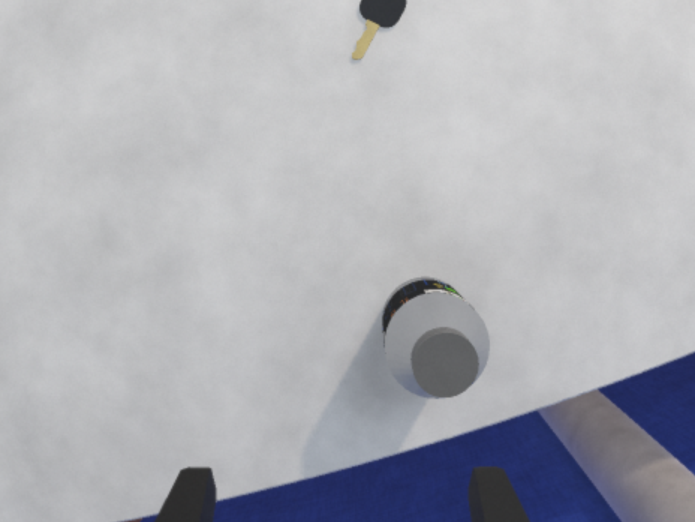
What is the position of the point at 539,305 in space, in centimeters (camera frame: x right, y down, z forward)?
(12.1, 2.7, 38.8)

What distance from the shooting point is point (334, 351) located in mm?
395

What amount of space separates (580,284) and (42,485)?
1.319 feet

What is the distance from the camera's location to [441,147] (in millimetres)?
381

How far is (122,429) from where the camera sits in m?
0.405

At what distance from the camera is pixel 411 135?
38.1cm

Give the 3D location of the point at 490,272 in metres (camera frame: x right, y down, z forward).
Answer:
(0.088, 0.007, 0.387)

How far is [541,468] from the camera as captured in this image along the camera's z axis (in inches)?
31.45

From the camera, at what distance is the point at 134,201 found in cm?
39.0

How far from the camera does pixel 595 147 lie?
14.86 inches

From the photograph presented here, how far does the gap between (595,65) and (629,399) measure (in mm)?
690

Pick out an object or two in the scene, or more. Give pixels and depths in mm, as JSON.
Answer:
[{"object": "key", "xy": [378, 14], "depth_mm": 371}, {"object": "bottle", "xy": [433, 339], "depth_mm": 278}]

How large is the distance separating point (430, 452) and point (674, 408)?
387 millimetres

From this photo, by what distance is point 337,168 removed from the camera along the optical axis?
1.261 feet
